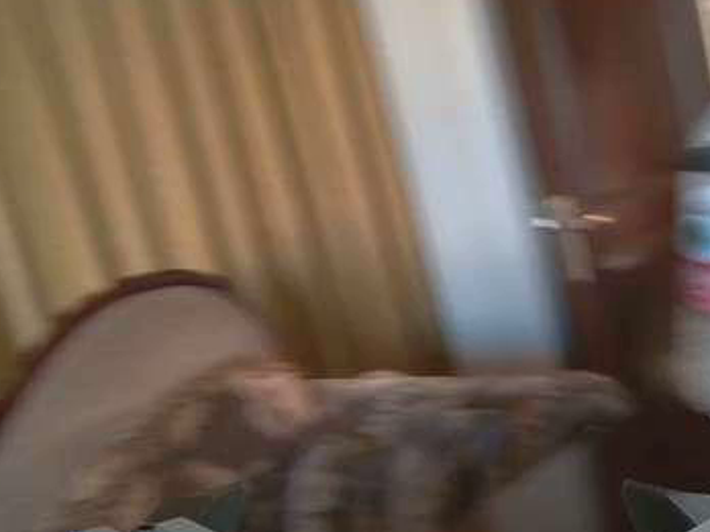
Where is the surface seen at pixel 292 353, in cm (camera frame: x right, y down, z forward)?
(-20.7, 29.8, 272.0)

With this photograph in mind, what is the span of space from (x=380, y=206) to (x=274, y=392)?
148.2 cm

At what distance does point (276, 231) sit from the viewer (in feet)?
9.082

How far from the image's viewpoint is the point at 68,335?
5.713ft

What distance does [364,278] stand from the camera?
298.0 centimetres

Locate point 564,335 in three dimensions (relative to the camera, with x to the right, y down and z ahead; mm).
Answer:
(589, 196, 2229)

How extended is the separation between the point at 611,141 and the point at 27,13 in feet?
5.539

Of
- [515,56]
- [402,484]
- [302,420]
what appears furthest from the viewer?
[515,56]

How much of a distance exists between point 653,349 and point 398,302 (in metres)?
1.063

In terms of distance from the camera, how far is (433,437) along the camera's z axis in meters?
1.315

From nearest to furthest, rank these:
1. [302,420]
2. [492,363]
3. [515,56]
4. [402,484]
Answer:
[402,484] → [302,420] → [515,56] → [492,363]

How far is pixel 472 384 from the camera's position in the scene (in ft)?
5.089

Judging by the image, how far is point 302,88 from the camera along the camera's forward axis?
9.525 feet

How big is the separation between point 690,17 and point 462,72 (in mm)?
792

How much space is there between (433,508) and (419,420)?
168 millimetres

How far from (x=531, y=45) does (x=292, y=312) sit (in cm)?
118.2

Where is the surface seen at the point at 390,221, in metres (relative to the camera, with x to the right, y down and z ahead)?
(0.140, -0.169, 3.086)

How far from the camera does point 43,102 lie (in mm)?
2335

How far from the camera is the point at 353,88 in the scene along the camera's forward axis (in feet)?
10.001

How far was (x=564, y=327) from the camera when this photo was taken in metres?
2.223

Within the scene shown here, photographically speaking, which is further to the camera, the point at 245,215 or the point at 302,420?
the point at 245,215

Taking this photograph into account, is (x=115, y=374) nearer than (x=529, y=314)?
Yes

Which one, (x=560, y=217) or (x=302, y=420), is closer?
(x=302, y=420)
